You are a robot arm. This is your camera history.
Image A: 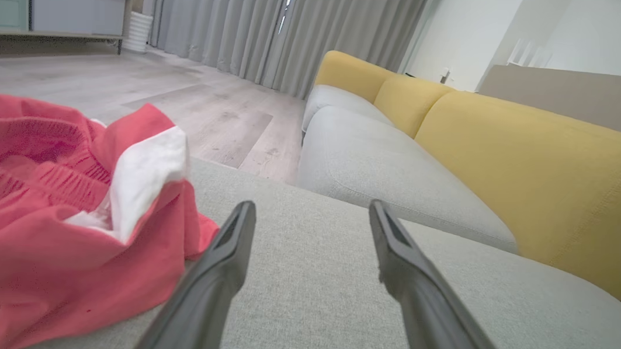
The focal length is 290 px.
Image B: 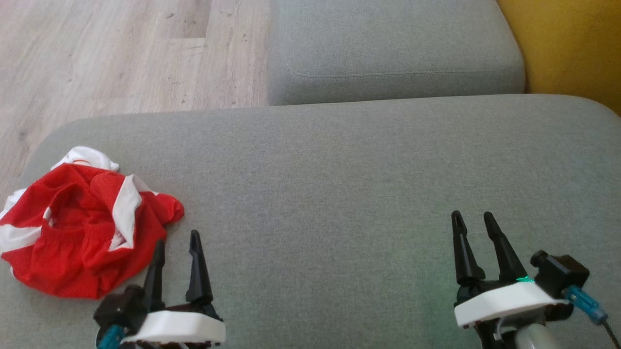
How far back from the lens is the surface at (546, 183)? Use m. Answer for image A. Approx. 0.76 m.
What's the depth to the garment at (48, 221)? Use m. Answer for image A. Approx. 0.11 m.
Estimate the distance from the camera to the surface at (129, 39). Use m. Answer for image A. Approx. 2.71 m.
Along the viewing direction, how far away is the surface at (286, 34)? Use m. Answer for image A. Approx. 3.44 m.
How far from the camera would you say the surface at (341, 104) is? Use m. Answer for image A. Approx. 1.84 m.
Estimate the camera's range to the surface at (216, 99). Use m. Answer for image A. Approx. 2.24 m.
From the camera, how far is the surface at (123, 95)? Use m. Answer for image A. Approx. 1.69 m.
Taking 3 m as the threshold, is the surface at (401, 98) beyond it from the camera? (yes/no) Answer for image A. No.
